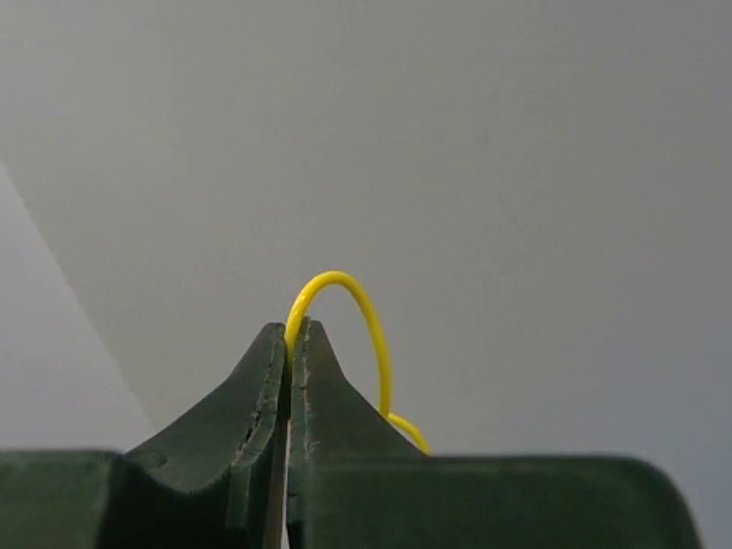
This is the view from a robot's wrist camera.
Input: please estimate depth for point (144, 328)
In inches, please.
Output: about 27.8 in
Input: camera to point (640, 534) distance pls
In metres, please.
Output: about 0.033 m
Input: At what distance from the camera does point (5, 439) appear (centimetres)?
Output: about 62.1 cm
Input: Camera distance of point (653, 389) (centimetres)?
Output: about 45.4 cm
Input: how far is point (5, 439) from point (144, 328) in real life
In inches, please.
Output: about 6.8 in
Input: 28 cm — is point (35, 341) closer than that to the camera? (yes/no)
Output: no
